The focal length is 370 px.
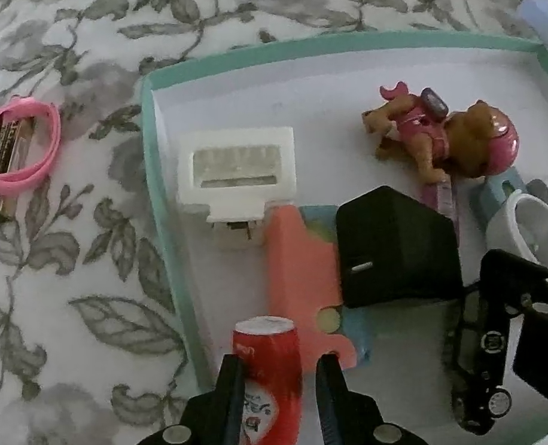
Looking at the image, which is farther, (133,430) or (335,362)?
(133,430)

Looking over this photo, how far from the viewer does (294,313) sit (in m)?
0.141

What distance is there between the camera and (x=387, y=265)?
4.98 inches

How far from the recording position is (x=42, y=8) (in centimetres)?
24.8

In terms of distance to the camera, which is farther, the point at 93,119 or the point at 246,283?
the point at 93,119

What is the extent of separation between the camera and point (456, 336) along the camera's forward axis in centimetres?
14.3

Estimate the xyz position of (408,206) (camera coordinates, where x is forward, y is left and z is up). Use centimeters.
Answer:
(13.4, -5.1, 0.7)

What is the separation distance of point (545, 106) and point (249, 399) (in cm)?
29.0

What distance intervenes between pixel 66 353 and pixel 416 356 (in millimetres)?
172

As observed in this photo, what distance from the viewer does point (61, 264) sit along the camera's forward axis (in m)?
0.170

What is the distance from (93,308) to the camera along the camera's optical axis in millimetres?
162

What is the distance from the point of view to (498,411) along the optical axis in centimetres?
11.6

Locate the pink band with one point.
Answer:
[18, 145]

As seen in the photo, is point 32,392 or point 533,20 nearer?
point 32,392

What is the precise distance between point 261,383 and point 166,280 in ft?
0.251

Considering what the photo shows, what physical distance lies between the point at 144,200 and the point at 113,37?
0.457ft

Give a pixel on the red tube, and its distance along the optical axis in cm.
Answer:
(271, 387), 11.5 cm

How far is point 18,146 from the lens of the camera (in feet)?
0.607

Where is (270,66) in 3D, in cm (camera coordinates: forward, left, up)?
(19.7, 0.2, 9.0)
